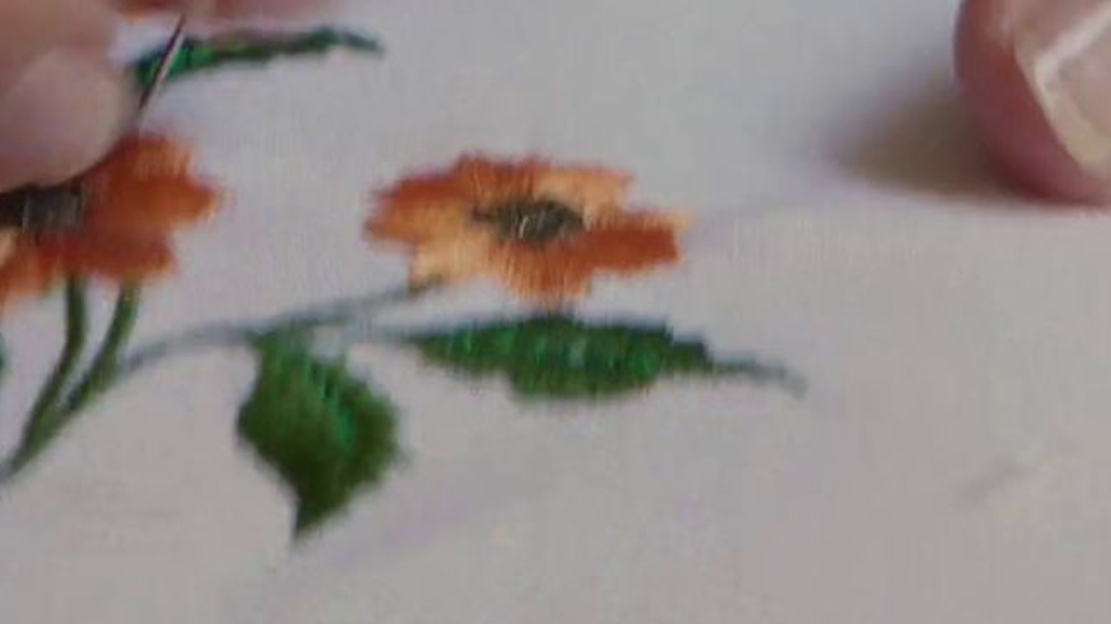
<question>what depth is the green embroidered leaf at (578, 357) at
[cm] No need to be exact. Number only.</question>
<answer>23</answer>
